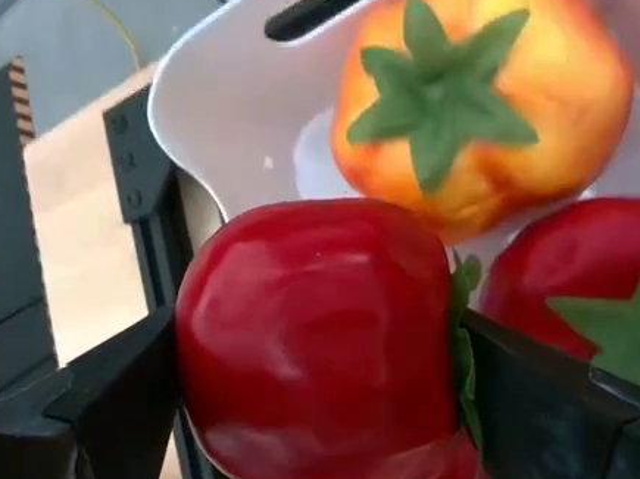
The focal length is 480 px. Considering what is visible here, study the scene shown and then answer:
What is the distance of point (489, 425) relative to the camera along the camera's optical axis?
93 mm

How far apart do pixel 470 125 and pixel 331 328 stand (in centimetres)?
6.5

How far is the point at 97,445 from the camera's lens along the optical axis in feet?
0.21

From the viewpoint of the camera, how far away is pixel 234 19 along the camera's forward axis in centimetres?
14.2

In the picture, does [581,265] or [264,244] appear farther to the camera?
[581,265]

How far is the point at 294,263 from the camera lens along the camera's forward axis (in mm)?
86

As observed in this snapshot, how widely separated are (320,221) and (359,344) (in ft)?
0.08

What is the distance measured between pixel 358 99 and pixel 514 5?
42mm

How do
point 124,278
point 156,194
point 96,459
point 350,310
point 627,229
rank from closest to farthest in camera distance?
1. point 96,459
2. point 350,310
3. point 627,229
4. point 156,194
5. point 124,278

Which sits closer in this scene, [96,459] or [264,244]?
[96,459]

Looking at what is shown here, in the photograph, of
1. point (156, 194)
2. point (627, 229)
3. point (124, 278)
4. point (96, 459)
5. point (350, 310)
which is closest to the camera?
point (96, 459)

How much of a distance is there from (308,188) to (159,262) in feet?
0.26

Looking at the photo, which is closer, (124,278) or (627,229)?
(627,229)

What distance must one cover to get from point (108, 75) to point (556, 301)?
1.63 metres

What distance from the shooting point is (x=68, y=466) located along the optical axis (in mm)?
57

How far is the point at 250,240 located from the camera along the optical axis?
0.09 meters

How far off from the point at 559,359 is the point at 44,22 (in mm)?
2031

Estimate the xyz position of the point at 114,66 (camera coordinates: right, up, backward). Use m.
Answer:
(-0.654, 0.549, -1.454)

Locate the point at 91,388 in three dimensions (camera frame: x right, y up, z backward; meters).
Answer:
(-0.033, -0.021, -0.065)

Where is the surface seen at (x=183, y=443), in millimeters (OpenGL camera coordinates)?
(-65, -97, -219)

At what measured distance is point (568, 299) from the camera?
11.0 centimetres

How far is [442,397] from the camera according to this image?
0.298ft

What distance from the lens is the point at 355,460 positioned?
0.279 ft
